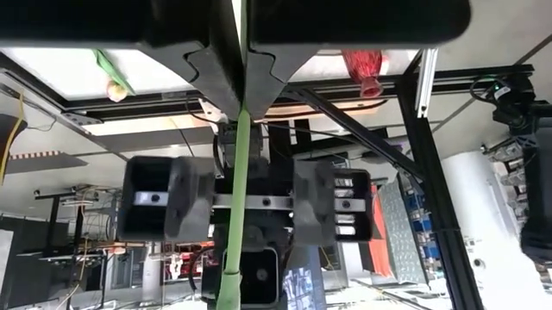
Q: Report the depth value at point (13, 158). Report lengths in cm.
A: 307
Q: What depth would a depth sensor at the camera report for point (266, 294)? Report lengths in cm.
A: 21
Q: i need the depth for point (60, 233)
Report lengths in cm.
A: 450
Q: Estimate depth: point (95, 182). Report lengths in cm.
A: 418
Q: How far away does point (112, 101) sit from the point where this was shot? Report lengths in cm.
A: 59
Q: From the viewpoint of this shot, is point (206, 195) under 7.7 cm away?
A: no
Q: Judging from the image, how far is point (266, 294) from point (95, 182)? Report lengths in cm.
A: 481
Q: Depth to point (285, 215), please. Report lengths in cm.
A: 21
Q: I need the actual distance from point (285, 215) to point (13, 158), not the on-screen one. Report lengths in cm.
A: 407
